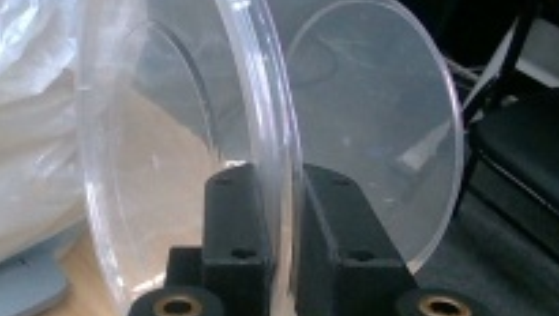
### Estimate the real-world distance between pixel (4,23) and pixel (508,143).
95.9 cm.

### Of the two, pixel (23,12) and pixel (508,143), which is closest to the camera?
Pixel (23,12).

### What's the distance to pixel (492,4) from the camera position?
180.6 cm.

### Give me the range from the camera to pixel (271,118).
9.7 cm.

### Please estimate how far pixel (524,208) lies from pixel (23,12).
157.1 cm.

